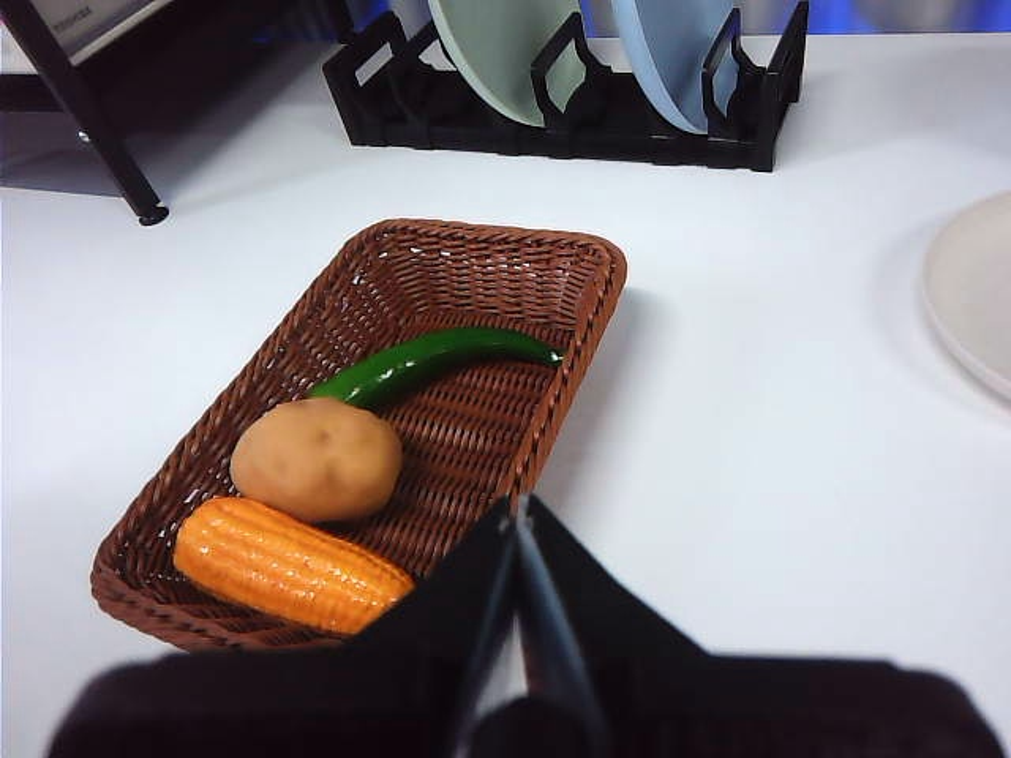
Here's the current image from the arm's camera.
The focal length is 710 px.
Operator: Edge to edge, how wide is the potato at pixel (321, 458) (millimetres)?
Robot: 80 mm
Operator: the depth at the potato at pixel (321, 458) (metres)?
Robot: 0.343 m
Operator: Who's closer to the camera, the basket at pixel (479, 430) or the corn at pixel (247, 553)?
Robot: The corn
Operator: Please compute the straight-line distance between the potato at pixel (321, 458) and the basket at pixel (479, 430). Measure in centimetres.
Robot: 10.2 cm
